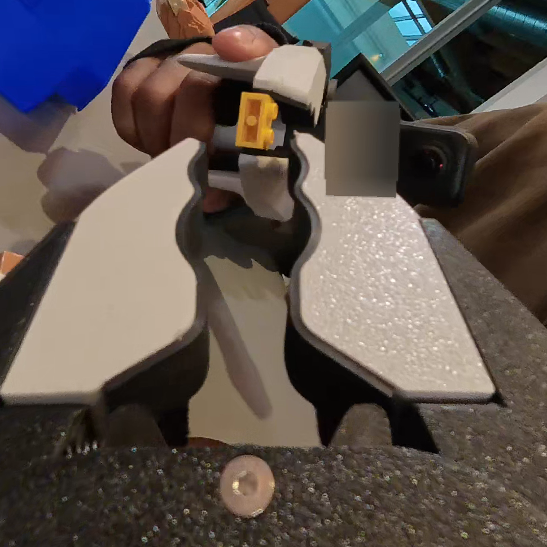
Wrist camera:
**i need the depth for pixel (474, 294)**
It's 3.2 in away.

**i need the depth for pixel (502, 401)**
It's 2.7 in away.

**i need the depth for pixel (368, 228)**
It's 3.7 in away.

